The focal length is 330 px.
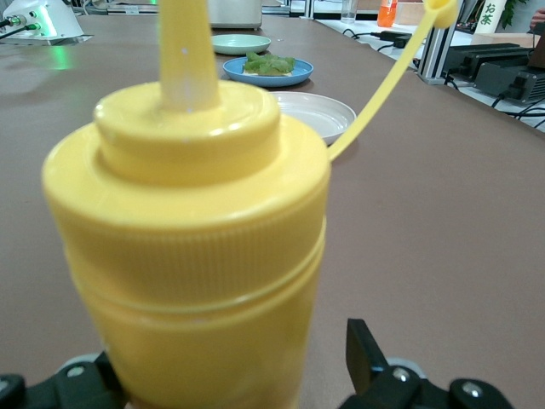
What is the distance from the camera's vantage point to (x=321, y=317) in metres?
0.224

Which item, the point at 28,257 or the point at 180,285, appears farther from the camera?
the point at 28,257

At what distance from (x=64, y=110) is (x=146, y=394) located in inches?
22.93

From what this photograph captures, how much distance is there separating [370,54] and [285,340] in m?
1.057

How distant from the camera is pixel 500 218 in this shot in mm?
321

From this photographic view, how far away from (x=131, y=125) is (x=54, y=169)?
1.9cm

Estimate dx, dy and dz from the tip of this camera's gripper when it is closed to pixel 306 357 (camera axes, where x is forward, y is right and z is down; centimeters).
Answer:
(3.6, 3.1, 3.3)

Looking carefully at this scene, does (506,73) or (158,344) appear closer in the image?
(158,344)

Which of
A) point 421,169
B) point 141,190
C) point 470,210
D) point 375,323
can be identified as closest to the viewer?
point 141,190

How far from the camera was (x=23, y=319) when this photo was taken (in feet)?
0.716

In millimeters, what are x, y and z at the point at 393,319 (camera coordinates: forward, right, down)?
(223, 81, 78)

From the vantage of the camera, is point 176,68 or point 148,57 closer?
point 176,68

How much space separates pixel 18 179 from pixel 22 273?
163 mm

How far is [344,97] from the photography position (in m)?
0.627

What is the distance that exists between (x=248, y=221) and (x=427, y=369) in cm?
19.0

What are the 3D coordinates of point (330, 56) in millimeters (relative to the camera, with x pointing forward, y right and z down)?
(935, 160, -425)

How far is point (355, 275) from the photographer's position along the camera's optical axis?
0.841 feet

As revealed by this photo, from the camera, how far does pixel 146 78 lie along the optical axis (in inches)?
27.68

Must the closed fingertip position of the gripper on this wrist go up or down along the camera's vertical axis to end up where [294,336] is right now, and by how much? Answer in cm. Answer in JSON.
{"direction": "up", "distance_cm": 2.1}

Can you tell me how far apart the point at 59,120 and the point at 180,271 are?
1.826 ft

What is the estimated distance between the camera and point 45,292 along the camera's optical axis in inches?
9.34

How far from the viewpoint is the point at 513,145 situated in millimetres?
469

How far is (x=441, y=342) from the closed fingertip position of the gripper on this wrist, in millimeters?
130

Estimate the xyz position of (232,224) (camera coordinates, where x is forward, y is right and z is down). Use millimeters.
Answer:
(61, -8, 3)

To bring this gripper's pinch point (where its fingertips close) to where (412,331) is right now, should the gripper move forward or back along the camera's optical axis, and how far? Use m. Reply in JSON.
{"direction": "forward", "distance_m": 0.052}

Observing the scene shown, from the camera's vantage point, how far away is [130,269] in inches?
2.48

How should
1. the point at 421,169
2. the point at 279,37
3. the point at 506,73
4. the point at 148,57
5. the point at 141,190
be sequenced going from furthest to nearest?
the point at 279,37 → the point at 148,57 → the point at 506,73 → the point at 421,169 → the point at 141,190
